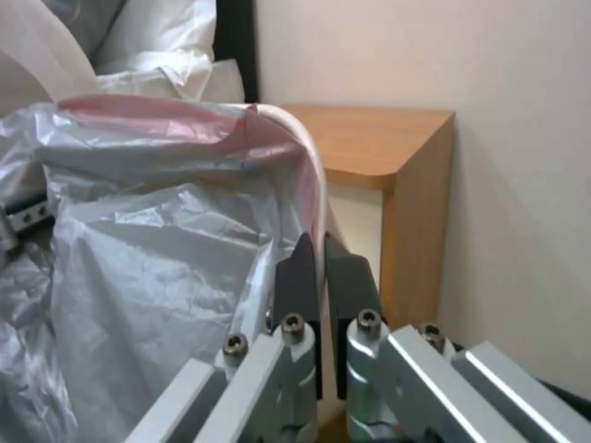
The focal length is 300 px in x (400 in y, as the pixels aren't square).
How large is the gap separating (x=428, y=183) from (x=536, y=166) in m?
0.229

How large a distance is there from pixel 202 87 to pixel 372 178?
443mm

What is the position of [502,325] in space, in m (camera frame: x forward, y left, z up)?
(0.601, -0.424, -0.158)

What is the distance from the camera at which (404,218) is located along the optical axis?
352 millimetres

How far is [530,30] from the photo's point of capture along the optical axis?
0.455 metres

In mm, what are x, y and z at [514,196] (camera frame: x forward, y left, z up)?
(527, -393, 34)

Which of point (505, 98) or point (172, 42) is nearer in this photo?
point (505, 98)

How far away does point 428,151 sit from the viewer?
40.3 centimetres

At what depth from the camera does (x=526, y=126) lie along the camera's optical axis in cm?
49.0

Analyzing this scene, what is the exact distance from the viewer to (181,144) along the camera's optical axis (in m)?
0.164

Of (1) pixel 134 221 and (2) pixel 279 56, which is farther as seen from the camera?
(2) pixel 279 56

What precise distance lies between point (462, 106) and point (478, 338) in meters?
0.373

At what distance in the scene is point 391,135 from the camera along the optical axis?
42.2 cm

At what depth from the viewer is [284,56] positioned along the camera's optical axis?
72.7cm

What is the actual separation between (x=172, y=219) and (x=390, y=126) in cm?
39.2

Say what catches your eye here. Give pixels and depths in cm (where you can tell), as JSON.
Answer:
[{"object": "garbage bag", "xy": [184, 119]}, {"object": "trash can", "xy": [311, 165], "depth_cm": 14.5}]

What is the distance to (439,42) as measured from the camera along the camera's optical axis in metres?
0.530

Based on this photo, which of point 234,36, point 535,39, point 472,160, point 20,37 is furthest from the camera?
point 234,36
